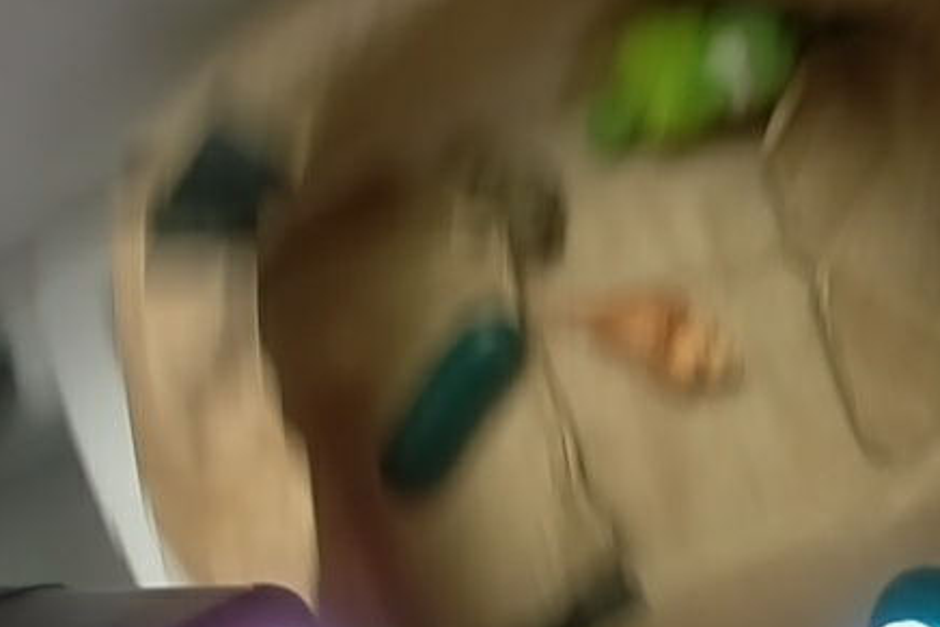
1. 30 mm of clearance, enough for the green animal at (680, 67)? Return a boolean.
False
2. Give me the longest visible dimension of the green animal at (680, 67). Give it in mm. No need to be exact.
That's around 63 mm.
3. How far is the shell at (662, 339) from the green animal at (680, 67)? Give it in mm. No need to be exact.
I get 87 mm.
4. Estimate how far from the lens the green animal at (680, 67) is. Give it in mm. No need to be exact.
Around 225 mm.
